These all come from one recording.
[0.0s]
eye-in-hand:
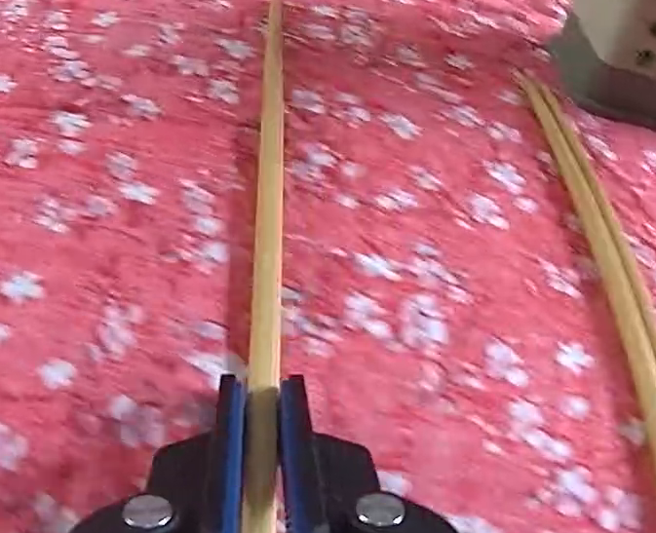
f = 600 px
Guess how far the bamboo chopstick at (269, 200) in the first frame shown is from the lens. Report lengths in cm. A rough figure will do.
It's 16 cm away.

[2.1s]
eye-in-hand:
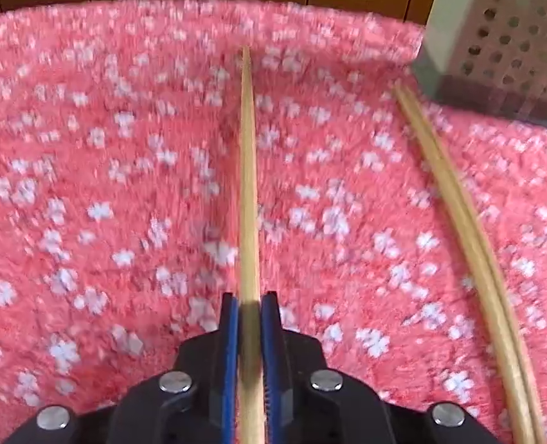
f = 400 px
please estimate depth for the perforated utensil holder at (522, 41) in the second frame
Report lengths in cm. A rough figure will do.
Close to 20 cm.

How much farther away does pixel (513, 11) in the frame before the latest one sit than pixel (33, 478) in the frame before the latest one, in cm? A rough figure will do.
I'd say 16 cm.

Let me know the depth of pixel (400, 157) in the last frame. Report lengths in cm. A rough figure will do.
About 20 cm.

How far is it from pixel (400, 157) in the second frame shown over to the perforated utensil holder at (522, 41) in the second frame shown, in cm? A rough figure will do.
Looks like 12 cm.

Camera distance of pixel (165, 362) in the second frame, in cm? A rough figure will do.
Close to 12 cm.

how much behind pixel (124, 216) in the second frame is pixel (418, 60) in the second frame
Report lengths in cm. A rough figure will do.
Roughly 10 cm farther from the camera.

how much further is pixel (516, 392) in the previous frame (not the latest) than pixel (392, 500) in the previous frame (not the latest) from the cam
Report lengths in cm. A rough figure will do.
by 6 cm

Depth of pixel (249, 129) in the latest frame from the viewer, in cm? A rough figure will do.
Close to 18 cm.

